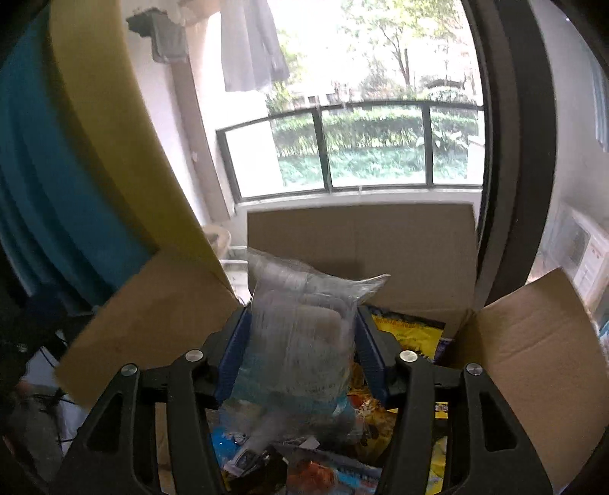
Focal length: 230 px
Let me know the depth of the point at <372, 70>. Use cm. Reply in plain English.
From where the picture was taken, the point at <372, 70> is about 113.0 cm away.
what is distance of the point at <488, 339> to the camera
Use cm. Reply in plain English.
The z-distance from the camera to the point at <488, 339> is 15.5 cm.
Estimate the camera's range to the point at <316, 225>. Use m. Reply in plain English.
The camera sees the point at <316, 225> at a depth of 0.254 m.
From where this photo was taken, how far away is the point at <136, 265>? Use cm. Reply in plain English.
The point at <136, 265> sits 18.6 cm from the camera.
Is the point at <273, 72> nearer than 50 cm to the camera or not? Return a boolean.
False
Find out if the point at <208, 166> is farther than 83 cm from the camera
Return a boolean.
True
